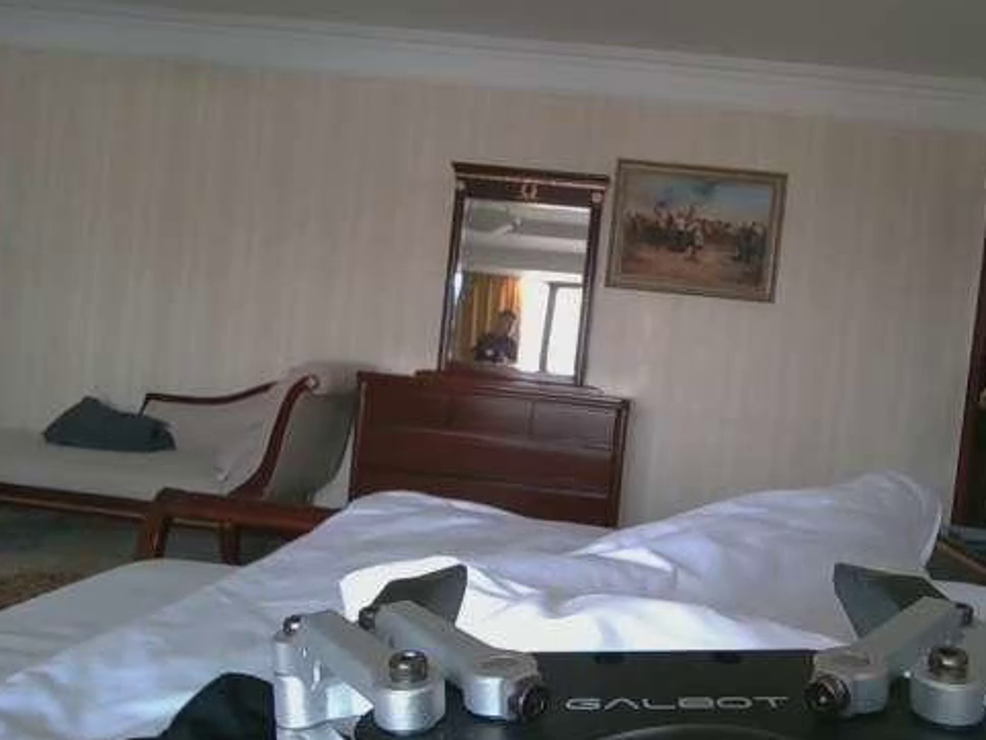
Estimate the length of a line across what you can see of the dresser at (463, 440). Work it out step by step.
Physical size: about 109.2 cm
Endpoints: (357, 428), (622, 459)
Size in pixels = sqrt((622 - 357)^2 + (459 - 428)^2) = 267 px
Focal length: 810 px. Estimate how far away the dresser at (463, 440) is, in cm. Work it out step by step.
Distance from the camera = focal length * physical size / size in pixels = 810 * 109.2 / 267 = 331.3 cm
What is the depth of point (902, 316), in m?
3.65
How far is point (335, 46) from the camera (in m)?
3.74
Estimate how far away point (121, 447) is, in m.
3.49
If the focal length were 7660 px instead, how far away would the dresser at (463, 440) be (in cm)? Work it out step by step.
Distance from the camera = focal length * physical size / size in pixels = 7660 * 109.2 / 267 = 3132.9 cm
